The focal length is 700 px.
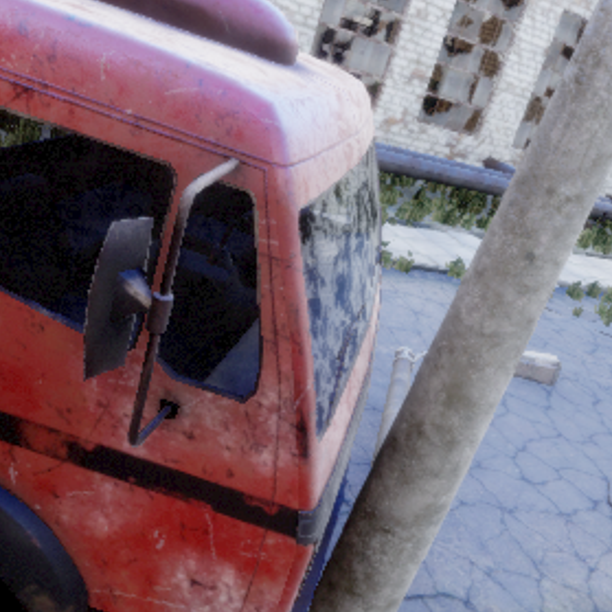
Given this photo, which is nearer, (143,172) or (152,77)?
(152,77)

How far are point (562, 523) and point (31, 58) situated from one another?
6.83 metres

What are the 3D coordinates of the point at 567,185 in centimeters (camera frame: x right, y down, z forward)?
(127, -59, 327)

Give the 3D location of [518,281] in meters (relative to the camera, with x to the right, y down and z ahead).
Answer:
(1.08, -0.13, 3.44)

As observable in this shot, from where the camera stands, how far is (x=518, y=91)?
2472 centimetres

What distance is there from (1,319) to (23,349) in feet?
0.45

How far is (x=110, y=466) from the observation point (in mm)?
2849

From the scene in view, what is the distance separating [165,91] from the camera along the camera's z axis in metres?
2.37

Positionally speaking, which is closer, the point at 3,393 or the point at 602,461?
the point at 3,393

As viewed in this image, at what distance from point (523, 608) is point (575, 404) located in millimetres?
4861

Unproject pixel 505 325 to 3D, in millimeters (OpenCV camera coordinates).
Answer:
(1034, 97, 3518)

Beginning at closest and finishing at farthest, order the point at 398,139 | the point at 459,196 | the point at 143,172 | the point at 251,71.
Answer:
1. the point at 251,71
2. the point at 143,172
3. the point at 459,196
4. the point at 398,139

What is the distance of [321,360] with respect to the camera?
3170 millimetres

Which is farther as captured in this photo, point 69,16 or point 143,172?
point 143,172

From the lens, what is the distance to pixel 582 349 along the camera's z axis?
1250cm

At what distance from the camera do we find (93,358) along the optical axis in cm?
221

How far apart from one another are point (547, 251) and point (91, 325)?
223 cm

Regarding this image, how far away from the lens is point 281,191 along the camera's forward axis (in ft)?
7.80

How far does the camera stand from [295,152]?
2457 mm

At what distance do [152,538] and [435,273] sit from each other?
11.9 m

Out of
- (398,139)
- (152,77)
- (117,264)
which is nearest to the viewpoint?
(117,264)

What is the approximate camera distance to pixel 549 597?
617 cm

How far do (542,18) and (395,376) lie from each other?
784 inches
